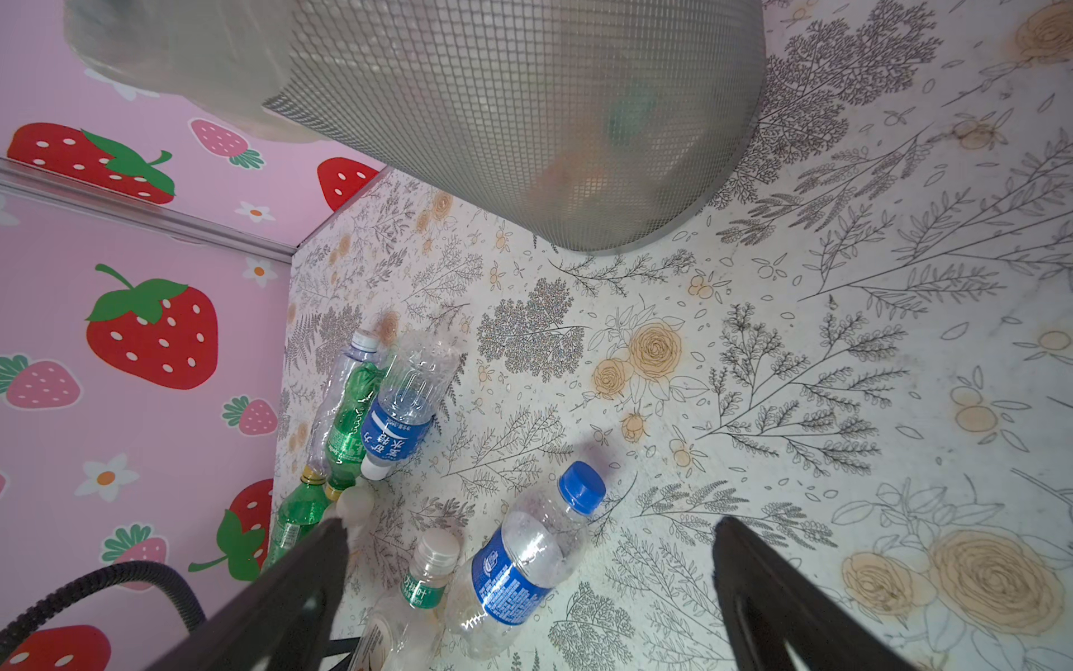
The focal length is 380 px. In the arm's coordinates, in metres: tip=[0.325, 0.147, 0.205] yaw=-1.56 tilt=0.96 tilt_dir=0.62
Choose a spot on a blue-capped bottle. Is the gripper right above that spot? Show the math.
Blue-capped bottle: at (531, 555)
Where the gripper would land: (718, 477)
Offset right in the picture ≈ -0.116 m
Offset up in the picture ≈ -0.051 m
Picture right, in the arm's axes = (cos(yaw), sin(yaw)) = (cos(-1.56), sin(-1.56)) = (0.011, -1.000)
Picture up, in the arm's axes = (-sin(yaw), cos(yaw)) = (1.000, 0.011)
Move = offset right * picture right + offset up * picture up = -0.116 * (0.011, -1.000) + (-0.051) * (1.000, 0.011) = (-0.052, 0.115) m
New position = tip + move = (0.325, 0.147) + (-0.052, 0.115) = (0.273, 0.262) m
Distance to move = sqrt((-0.052)^2 + 0.115^2) = 0.126 m
Lined up (within 0.02 m)? 0.126 >= 0.02, so no
